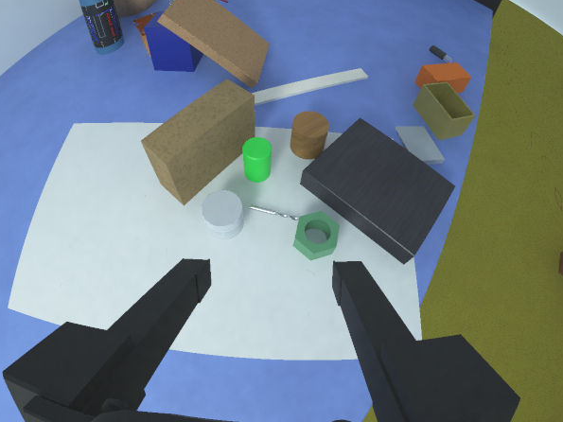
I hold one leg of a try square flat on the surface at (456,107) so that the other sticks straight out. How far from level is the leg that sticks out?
roughly 0°
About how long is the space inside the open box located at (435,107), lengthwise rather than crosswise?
roughly 64 mm
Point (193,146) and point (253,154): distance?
roughly 59 mm
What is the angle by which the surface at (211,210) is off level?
roughly 0°
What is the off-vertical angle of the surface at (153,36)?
roughly 0°
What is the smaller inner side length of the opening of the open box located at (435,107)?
roughly 45 mm
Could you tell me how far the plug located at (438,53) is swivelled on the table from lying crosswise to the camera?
roughly 50°
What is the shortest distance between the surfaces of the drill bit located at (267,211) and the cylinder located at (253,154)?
roughly 28 mm
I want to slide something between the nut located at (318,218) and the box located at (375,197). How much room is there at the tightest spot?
roughly 19 mm
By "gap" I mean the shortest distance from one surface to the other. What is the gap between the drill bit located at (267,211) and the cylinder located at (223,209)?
roughly 9 mm
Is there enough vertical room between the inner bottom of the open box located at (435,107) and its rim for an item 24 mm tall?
yep
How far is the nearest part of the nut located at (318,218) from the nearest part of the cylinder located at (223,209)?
roughly 51 mm
